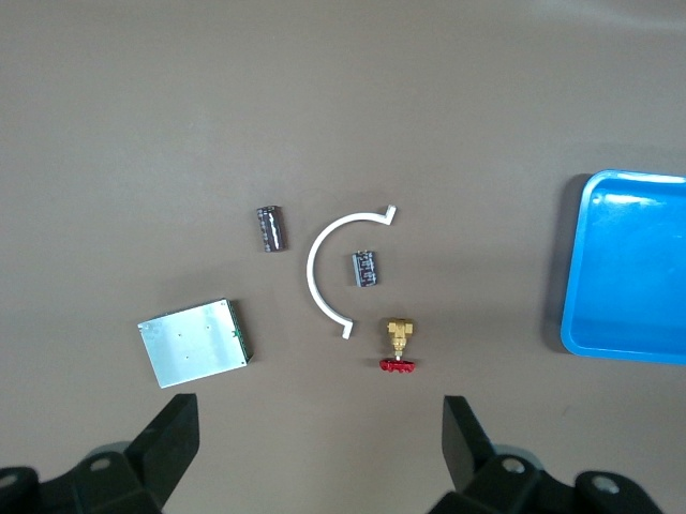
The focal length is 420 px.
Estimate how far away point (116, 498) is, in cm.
8.6
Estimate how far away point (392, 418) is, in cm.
63.1
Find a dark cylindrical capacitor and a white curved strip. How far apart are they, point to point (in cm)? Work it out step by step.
Dark cylindrical capacitor: pixel (270, 214), depth: about 57.2 cm
White curved strip: pixel (362, 216), depth: about 57.3 cm
Difference across the image: about 12.7 cm
Depth difference = 57.3 - 57.2 = 0.1 cm
Distance = sqrt(difference across the image^2 + depth difference^2) = sqrt(12.7^2 + 0.1^2) = 12.7 cm
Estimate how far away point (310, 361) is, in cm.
61.9
